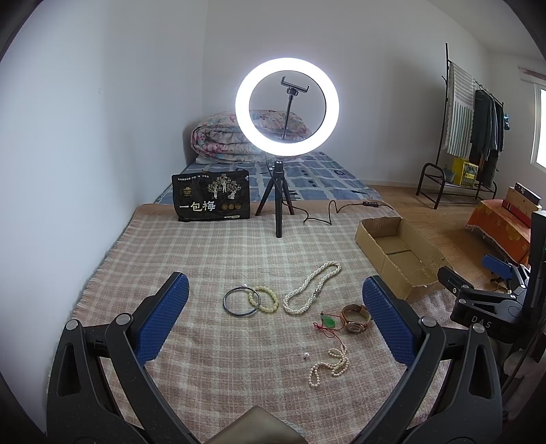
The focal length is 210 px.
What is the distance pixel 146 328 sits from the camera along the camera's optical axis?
6.4cm

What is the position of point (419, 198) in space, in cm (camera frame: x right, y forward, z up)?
(149.4, 176.9, 17.2)

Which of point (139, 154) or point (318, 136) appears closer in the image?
point (318, 136)

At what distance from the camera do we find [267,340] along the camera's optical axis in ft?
1.00

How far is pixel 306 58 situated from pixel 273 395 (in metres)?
1.96

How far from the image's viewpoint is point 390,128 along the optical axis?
67.49 inches

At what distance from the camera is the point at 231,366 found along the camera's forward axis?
0.26m

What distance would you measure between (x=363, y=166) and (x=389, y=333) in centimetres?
207.6

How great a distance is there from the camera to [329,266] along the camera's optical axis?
474mm

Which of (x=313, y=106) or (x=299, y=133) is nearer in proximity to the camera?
(x=299, y=133)

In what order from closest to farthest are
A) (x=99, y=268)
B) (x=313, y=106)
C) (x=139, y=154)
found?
(x=99, y=268), (x=139, y=154), (x=313, y=106)

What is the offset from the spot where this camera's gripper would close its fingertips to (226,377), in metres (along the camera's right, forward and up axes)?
(-0.069, 0.109, -0.207)

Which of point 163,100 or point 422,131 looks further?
point 422,131

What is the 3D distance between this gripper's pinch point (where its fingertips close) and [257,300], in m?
0.28

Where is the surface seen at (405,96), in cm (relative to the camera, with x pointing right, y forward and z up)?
(130.6, 153.6, 117.9)

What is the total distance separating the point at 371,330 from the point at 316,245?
27.4 centimetres

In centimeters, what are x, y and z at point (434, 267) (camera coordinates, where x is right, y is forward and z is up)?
(41.6, 41.4, -13.6)

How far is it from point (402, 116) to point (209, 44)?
189.8cm

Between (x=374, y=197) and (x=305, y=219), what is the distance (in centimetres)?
44.0

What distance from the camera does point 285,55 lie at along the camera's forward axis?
4.441 ft

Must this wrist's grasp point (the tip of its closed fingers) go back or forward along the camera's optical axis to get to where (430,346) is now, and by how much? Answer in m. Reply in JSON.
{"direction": "back", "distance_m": 0.082}

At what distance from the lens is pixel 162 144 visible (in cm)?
84.0

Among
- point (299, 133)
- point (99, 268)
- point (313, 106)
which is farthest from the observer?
point (313, 106)

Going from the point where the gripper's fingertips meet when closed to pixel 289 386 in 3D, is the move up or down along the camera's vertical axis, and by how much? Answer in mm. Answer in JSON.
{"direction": "down", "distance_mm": 215}

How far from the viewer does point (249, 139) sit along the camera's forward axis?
0.51 metres

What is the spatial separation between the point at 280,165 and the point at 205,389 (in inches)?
21.09

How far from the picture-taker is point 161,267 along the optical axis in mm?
428
